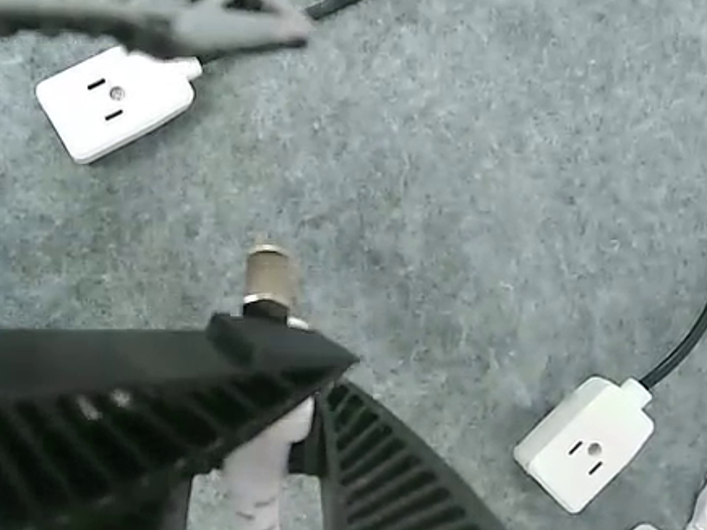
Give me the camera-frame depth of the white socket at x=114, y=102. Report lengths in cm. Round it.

25 cm

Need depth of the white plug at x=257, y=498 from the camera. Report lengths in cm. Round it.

12 cm

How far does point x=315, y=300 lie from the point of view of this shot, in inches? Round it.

11 in

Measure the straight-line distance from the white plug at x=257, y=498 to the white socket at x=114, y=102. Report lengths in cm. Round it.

18 cm

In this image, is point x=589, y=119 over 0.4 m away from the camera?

No

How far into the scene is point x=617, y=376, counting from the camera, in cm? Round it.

32 cm

